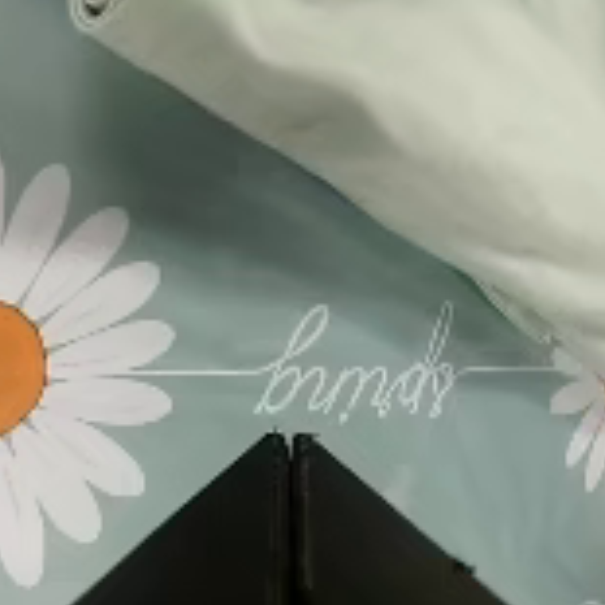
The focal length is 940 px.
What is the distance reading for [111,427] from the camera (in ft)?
0.884

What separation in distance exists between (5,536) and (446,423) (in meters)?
0.175

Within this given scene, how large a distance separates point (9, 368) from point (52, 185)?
0.051 meters

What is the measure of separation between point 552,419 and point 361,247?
0.133 meters

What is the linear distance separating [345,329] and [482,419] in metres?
0.083

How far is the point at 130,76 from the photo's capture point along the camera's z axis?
0.272 meters

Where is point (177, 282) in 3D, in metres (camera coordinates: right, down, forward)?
(-0.038, -0.006, 0.283)

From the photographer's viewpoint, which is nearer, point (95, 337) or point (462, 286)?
point (95, 337)

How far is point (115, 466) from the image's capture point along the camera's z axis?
0.270 metres

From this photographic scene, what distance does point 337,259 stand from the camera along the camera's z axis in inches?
12.72

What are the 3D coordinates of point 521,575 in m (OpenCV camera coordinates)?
(0.092, 0.115, 0.393)

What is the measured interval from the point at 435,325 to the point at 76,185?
15.2cm

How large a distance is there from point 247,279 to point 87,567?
0.100 m

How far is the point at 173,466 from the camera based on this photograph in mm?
283

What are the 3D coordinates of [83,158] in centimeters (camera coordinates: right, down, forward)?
(-6.1, -4.0, 26.3)

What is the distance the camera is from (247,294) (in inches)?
11.79

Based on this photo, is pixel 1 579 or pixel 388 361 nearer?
pixel 1 579

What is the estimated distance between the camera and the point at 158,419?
27.9cm

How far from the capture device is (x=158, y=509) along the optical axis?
11.03 inches

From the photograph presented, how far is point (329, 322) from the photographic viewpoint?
1.054 ft
